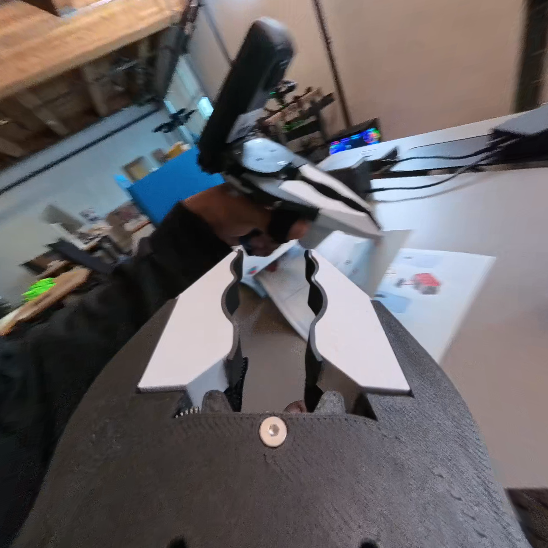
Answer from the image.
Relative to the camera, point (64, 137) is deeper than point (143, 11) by 158 cm.
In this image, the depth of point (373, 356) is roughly 7 cm.
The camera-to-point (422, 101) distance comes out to 220 cm.
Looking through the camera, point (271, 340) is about 24 cm away.
